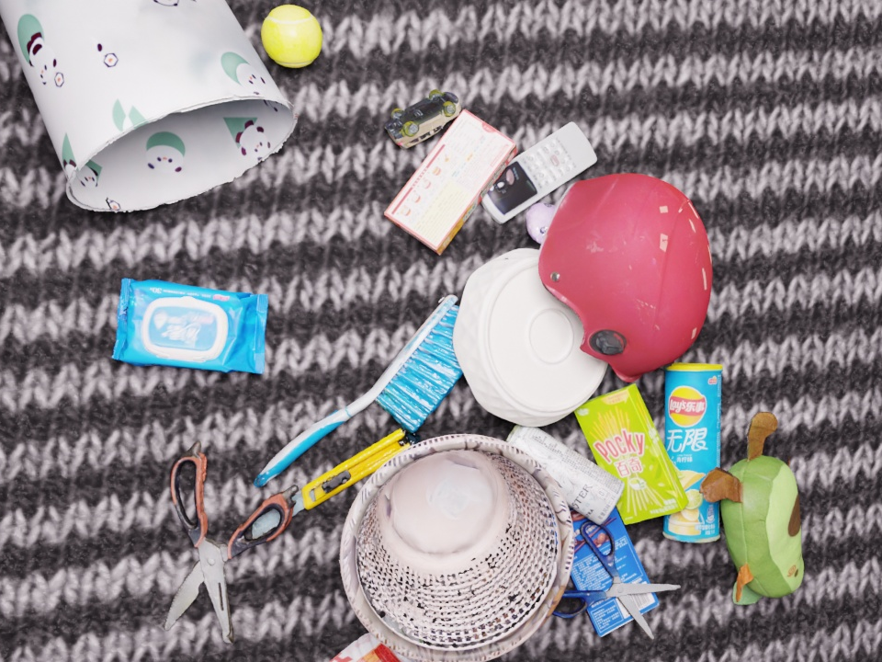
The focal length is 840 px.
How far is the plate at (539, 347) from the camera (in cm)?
96.1
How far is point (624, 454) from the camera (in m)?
0.987
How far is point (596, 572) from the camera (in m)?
1.012
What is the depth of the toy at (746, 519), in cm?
101.0
